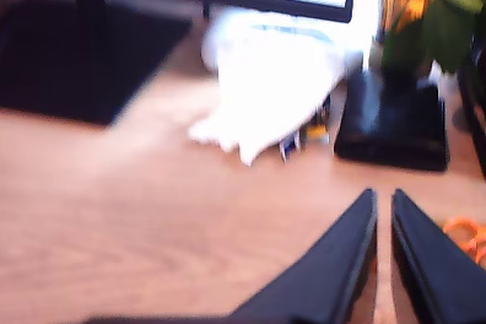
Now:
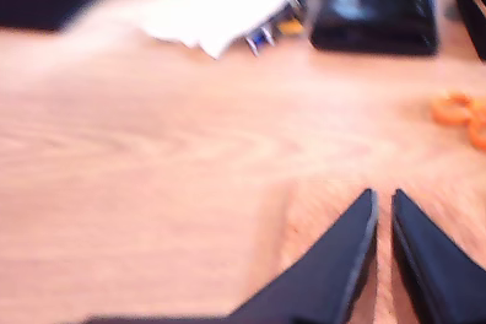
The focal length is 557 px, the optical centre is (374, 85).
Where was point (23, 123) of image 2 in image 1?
[83, 231]
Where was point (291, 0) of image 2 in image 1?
[319, 110]
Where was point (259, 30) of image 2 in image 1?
[290, 137]
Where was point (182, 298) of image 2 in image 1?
out of view
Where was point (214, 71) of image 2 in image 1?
[247, 178]
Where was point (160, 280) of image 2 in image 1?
out of view
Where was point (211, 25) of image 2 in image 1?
[248, 127]
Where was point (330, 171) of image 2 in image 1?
hidden
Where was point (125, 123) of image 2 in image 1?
[173, 235]
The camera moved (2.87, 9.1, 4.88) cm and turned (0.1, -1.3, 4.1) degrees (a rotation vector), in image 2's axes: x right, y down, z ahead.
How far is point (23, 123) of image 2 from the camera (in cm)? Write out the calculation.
Same point in image 1: (83, 231)
Lens distortion: small
With the camera's turn undone = (83, 231) rotated by (-0.1, 1.3, -4.1) degrees = (110, 250)
Parallax in y = 250 - 123 = 127 px
Pixels from centre = 250 - 85 = 165 px
Depth = (focal length * move down - pixels from centre * move ahead) / parallax = (557 * 9.1 - 165 * 4.88) / 127 = (5068.7 - 805.2) / 127 = 4263.5 / 127 = 33.6 cm
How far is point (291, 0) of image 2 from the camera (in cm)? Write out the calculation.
Same point in image 1: (319, 110)
Lens distortion: small
With the camera's turn undone = (319, 110) rotated by (-0.1, 1.3, -4.1) degrees = (334, 114)
Parallax in y = 114 - 0 = 114 px
Pixels from centre = 114 - 85 = 29 px
Depth = (focal length * move down - pixels from centre * move ahead) / parallax = (557 * 9.1 - 29 * 4.88) / 114 = (5068.7 - 141.52) / 114 = 4927.18 / 114 = 43.2 cm
